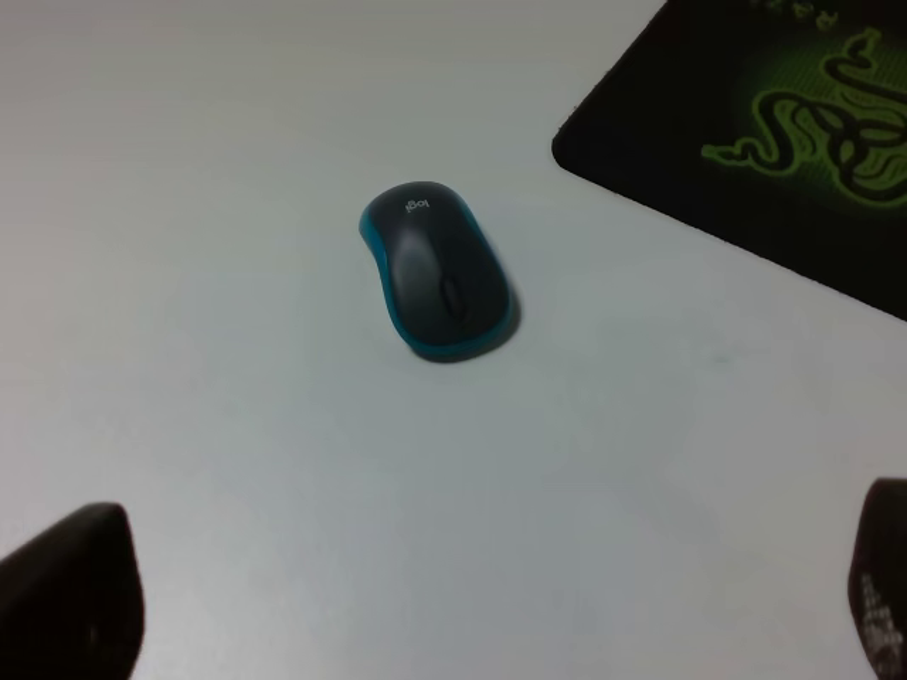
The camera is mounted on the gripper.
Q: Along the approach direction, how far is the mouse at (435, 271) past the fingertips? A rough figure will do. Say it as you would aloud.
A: Twenty-seven centimetres.
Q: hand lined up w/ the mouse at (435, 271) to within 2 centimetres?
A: No.
